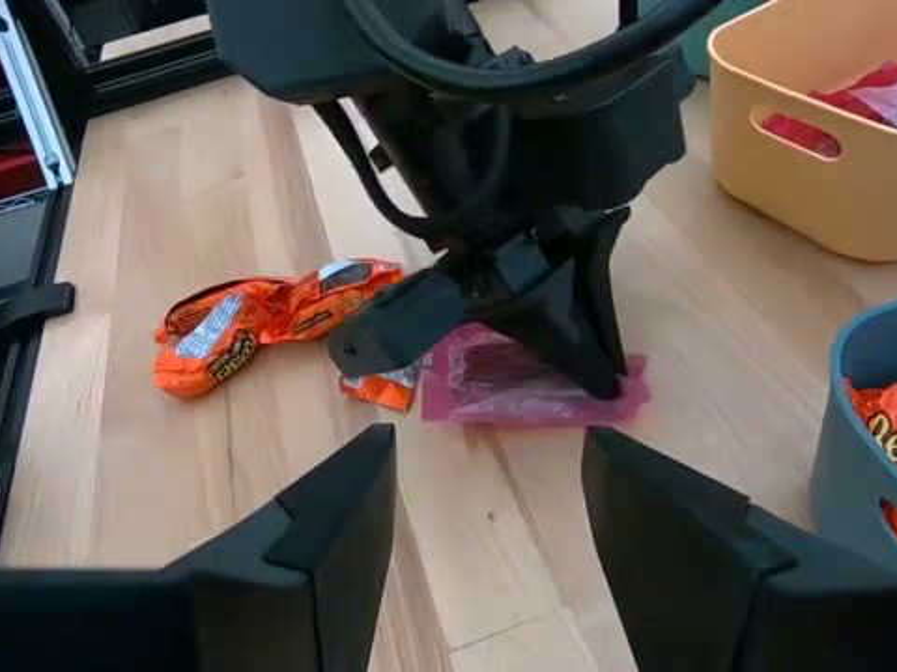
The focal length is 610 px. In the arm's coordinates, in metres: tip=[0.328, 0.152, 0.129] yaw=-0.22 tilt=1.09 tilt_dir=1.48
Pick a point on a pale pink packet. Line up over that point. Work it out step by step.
Pale pink packet: pixel (481, 391)
Going straight down, the gripper lands at: (559, 645)
Gap right in the image ≈ -0.022 m
Gap up in the image ≈ 0.110 m
Image right, in the arm's axes = (cos(yaw), sin(yaw)) = (cos(-0.22), sin(-0.22)) = (0.976, -0.218)
Image up, in the arm's axes = (-sin(yaw), cos(yaw)) = (0.218, 0.976)
Move = gap right × image right + gap up × image up = -0.022 × (0.976, -0.218) + 0.110 × (0.218, 0.976) = (0.003, 0.112) m
Target = tip + move = (0.328, 0.152) + (0.003, 0.112) = (0.331, 0.264) m
Length of the move = √(0.003² + 0.112²) = 0.112 m
Lined up to begin with (within 0.02 m)? 0.112 ≥ 0.02, so no
